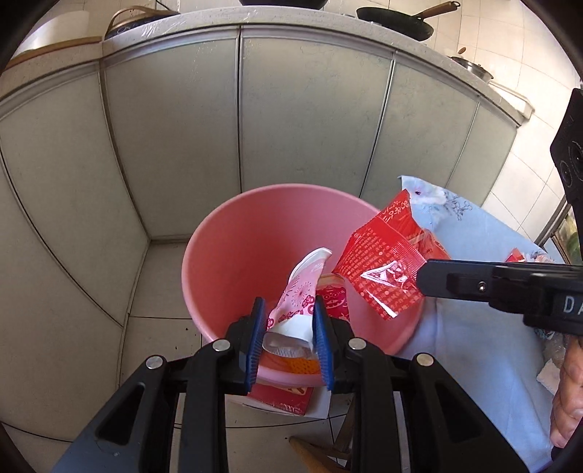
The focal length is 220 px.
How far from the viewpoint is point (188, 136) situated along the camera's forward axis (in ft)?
1.635

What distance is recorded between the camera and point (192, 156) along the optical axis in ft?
1.782

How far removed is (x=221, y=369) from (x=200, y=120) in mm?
581

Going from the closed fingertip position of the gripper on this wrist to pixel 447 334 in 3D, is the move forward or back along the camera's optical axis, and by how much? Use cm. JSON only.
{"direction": "forward", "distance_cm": 2.5}

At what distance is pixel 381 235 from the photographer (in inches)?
5.30

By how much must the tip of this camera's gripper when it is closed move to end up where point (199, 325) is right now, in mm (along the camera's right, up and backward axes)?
(-62, -19, -9)

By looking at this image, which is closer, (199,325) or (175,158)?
(199,325)

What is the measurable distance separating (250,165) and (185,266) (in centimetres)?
49.2

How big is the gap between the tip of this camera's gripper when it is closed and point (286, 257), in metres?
0.203

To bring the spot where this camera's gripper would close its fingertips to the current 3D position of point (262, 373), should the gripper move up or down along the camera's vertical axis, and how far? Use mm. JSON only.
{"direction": "down", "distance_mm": 43}

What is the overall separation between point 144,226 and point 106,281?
29.0cm

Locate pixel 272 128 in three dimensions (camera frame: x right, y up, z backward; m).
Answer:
(-0.047, 0.310, -0.524)

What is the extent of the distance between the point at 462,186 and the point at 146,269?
130.7 cm

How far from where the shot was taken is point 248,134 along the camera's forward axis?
0.529 meters

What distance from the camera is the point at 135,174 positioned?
537 mm

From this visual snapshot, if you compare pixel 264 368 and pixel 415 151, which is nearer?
pixel 264 368

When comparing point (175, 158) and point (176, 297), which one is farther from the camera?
point (176, 297)

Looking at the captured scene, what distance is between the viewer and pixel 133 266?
616mm

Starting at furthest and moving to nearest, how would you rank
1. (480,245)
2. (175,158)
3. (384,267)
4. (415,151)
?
(415,151) → (175,158) → (480,245) → (384,267)

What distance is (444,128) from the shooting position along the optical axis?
1.769 feet

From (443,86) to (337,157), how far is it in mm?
439

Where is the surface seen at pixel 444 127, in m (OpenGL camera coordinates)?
(0.512, 0.397, -0.536)

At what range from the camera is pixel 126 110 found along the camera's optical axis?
39.0 cm

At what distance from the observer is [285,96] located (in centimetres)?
46.1

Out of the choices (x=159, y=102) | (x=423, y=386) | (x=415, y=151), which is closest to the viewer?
(x=423, y=386)

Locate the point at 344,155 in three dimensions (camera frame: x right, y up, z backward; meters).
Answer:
(0.160, 0.270, -0.610)

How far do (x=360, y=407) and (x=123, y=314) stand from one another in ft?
2.376
